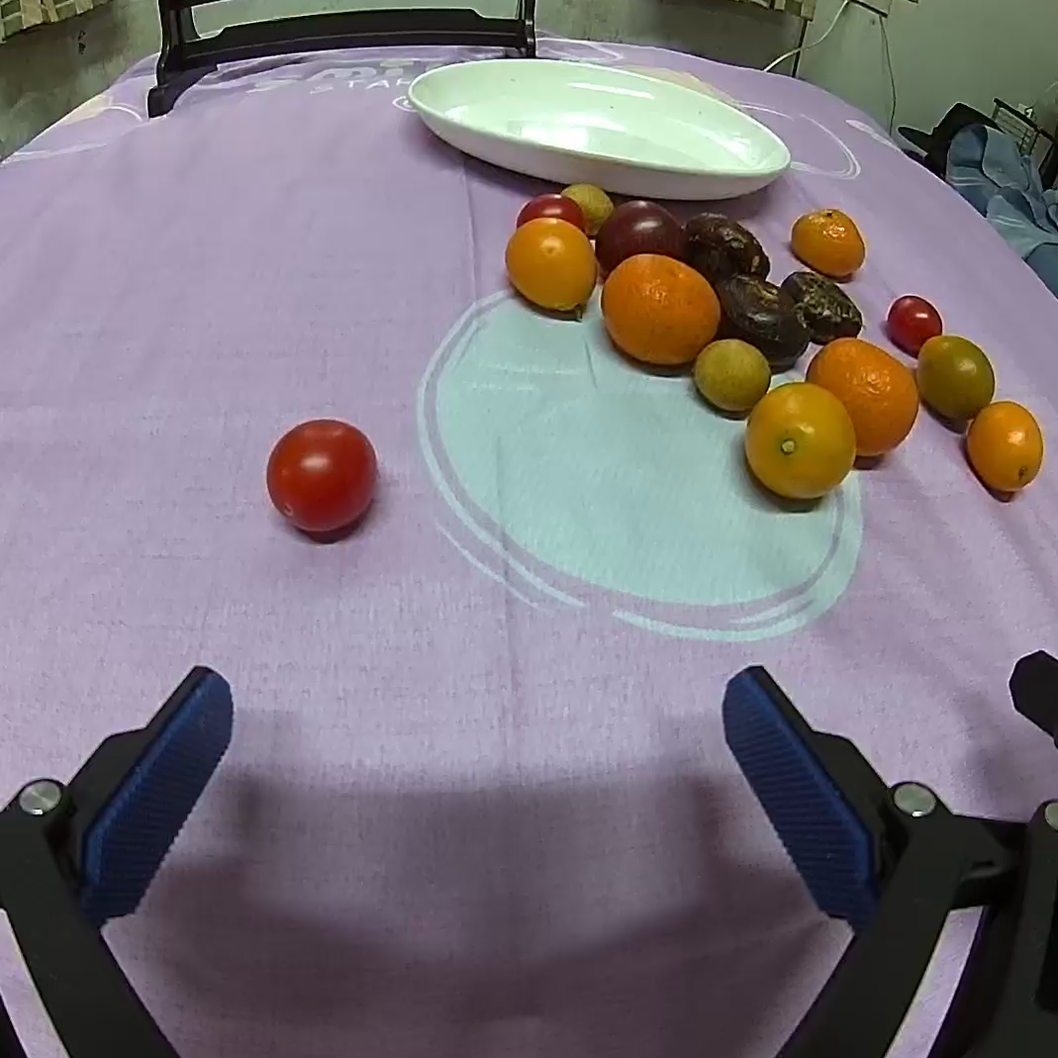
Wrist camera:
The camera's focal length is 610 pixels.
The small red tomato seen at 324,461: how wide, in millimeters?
I'd estimate 29 mm.
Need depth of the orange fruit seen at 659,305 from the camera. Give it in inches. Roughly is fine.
8 in, roughly.
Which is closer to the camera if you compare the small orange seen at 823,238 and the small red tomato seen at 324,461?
The small red tomato is closer.
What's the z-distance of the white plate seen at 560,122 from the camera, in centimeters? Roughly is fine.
Its depth is about 37 cm.
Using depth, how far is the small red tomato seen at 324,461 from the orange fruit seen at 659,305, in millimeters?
126 mm or so.
